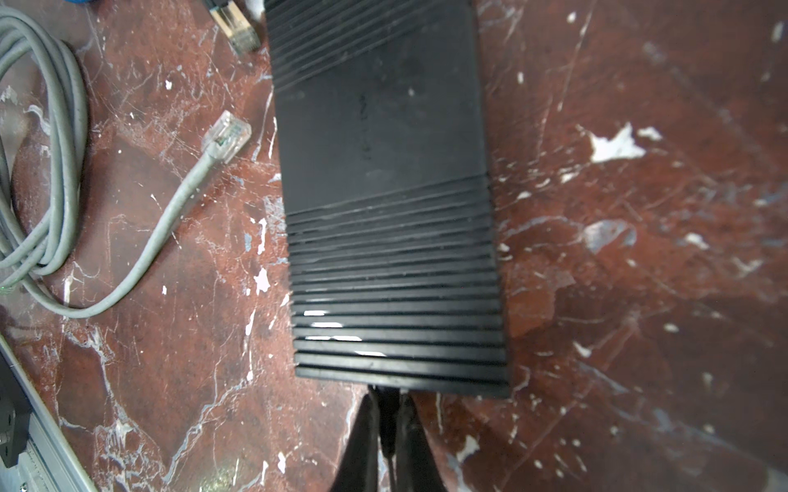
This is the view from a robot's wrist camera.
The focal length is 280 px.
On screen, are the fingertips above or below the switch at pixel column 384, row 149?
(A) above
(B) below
B
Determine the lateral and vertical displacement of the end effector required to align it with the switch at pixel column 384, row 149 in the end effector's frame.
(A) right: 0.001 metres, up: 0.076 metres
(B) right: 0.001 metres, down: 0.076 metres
A
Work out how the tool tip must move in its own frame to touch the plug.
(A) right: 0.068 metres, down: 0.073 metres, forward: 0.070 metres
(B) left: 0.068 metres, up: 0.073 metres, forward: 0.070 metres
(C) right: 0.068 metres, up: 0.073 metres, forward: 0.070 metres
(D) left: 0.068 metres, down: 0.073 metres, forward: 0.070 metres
B
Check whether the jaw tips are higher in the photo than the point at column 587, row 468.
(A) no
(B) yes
B
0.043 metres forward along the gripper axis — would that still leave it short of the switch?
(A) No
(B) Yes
A
